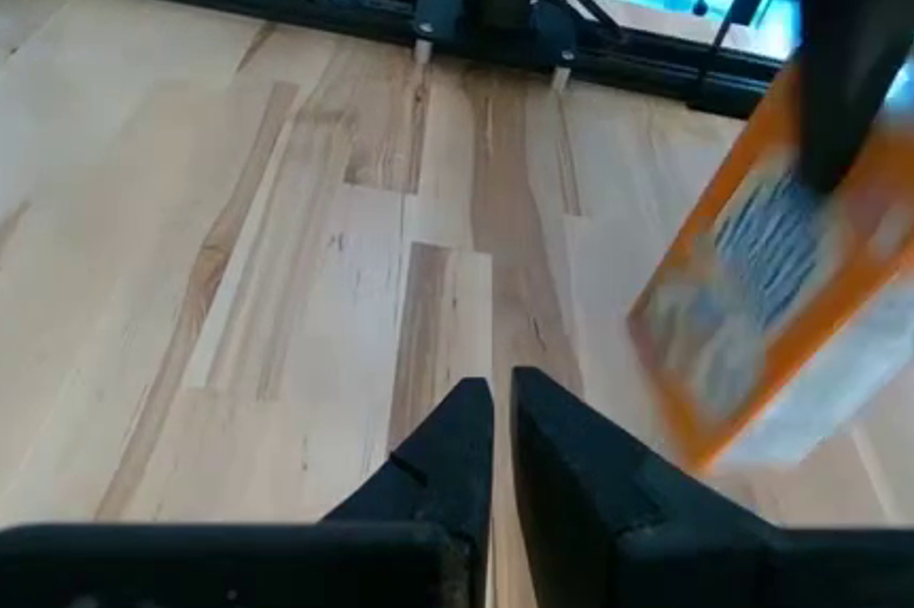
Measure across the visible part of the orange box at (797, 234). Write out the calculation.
True span ~ 7.9 cm
Opposite edges: (729, 156), (907, 360)
Span in the image = sqrt((907 - 729)**2 + (360 - 156)**2) = 271 px
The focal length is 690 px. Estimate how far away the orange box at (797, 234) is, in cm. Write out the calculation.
Depth = focal length * true span / span in the image = 690 * 7.9 / 271 = 20.1 cm
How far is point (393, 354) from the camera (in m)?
0.317
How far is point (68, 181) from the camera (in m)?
0.359
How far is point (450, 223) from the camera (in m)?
0.391
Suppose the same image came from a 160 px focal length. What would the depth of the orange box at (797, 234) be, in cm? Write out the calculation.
Depth = focal length * true span / span in the image = 160 * 7.9 / 271 = 4.7 cm
